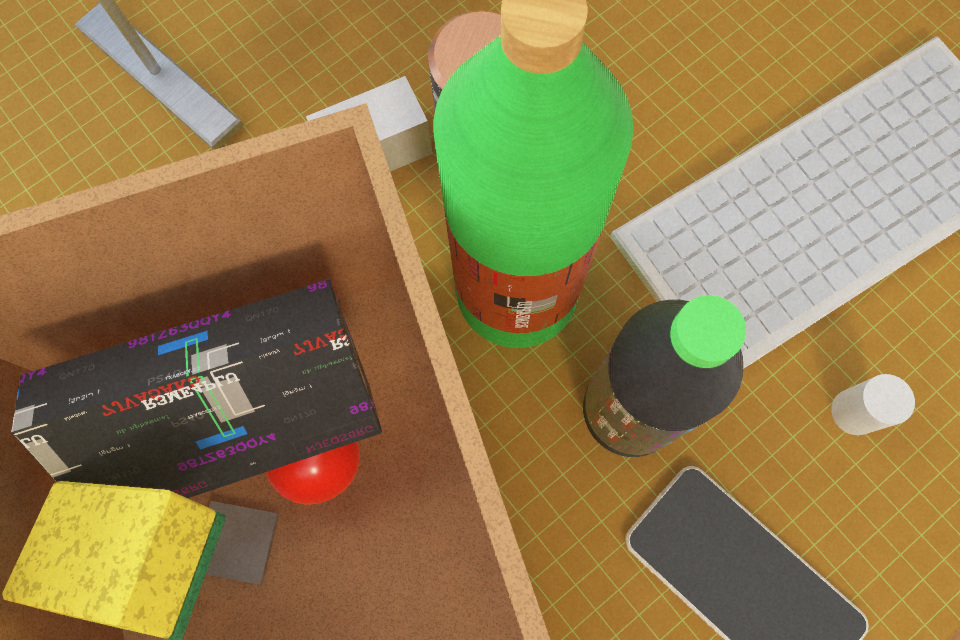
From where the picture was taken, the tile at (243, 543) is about 20.6 inches away.
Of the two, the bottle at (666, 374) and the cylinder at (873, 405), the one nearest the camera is the bottle.
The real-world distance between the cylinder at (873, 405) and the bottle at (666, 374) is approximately 7.9 inches.
